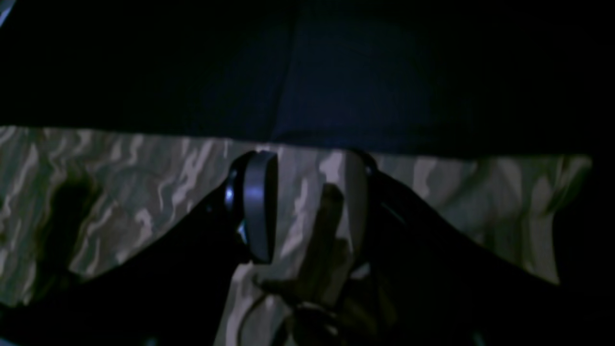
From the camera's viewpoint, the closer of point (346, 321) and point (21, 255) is point (346, 321).
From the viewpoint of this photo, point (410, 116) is 26 centimeters away.
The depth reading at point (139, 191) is 26 centimeters.
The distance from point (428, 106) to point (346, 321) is 21 centimeters.
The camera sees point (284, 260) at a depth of 23 centimeters.
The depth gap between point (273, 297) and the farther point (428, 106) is 5 centimeters.
